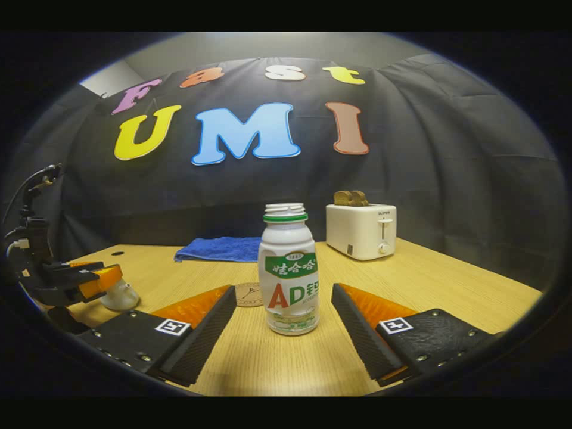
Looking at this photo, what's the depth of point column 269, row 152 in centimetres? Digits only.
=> 59.3
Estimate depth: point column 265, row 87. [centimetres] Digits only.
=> 56.6
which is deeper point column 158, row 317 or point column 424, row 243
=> point column 424, row 243
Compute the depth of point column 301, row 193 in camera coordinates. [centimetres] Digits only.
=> 63.7
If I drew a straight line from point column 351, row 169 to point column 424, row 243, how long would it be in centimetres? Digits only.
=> 53.1
